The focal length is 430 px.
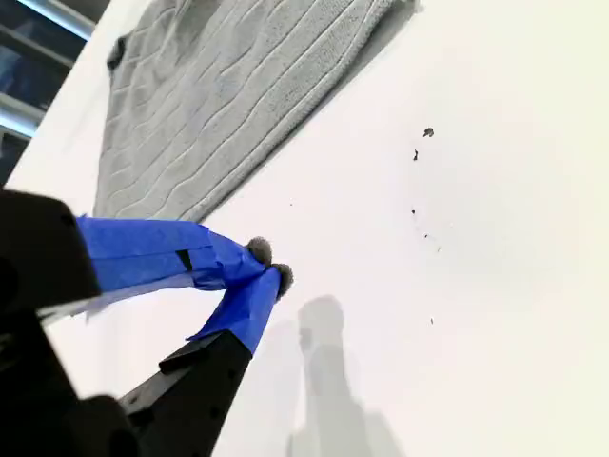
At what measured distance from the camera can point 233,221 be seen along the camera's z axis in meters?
0.206

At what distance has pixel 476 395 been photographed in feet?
0.368

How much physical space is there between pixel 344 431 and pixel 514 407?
2.02 inches

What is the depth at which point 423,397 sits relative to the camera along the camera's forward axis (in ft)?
0.395

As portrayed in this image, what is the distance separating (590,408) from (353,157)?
10.6cm

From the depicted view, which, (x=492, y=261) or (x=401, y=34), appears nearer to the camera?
(x=492, y=261)

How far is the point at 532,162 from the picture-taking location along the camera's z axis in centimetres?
11.9

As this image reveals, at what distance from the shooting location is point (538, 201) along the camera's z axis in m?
0.115

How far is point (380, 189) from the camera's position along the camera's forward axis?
150mm

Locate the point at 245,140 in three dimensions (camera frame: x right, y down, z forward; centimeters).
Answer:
(-3.2, -4.5, 21.9)

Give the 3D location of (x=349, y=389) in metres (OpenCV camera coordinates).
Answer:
(0.013, 0.051, 0.136)

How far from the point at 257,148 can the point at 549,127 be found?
0.129 metres

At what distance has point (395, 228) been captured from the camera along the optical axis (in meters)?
0.141

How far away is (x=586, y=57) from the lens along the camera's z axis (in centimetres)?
11.7

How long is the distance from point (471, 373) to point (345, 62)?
13.0cm

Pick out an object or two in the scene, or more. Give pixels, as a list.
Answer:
- towel (227, 106)

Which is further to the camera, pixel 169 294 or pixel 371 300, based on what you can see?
pixel 169 294

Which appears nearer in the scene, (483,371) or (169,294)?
(483,371)
